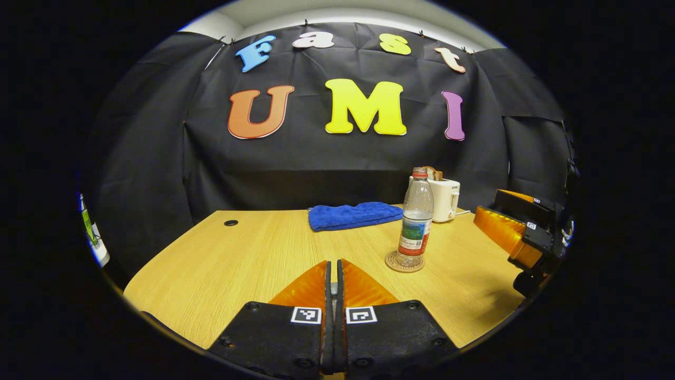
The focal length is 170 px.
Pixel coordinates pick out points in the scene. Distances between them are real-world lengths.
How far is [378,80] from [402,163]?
455mm

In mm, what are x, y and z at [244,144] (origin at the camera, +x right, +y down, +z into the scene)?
(-384, -235, 607)

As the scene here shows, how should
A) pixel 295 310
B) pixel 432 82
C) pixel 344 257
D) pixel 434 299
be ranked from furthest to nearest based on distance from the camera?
pixel 432 82 → pixel 344 257 → pixel 434 299 → pixel 295 310

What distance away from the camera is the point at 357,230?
0.504 metres

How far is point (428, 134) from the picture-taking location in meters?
0.641

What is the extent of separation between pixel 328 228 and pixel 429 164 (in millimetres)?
557

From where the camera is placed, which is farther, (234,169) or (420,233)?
(234,169)

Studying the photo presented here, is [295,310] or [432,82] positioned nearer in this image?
[295,310]

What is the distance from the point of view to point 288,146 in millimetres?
628

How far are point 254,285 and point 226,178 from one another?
1.879 ft

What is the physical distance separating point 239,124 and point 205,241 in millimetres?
551

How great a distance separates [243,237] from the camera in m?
0.424

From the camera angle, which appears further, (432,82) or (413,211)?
(432,82)

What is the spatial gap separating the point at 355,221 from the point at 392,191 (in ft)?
0.924

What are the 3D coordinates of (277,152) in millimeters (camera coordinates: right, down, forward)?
(-232, -187, 626)

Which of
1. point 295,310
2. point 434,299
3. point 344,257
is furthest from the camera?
point 344,257

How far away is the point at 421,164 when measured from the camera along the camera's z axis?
675mm

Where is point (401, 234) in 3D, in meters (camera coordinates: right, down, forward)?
(0.125, 0.088, 0.295)

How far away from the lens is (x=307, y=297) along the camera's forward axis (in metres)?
0.087

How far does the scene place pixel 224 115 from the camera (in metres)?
0.569

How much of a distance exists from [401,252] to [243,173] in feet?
2.136

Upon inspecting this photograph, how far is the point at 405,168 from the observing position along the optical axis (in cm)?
67.4

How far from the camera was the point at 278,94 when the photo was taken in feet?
1.949
